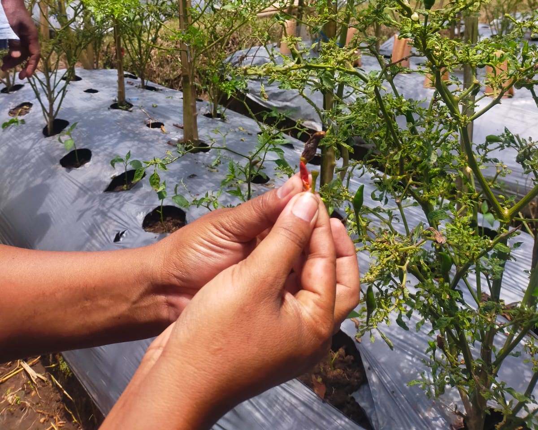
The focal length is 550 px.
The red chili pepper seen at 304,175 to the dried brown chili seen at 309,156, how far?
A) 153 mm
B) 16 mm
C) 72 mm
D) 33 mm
B) 16 mm
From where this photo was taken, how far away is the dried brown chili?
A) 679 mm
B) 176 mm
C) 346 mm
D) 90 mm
C) 346 mm
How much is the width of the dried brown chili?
8 mm
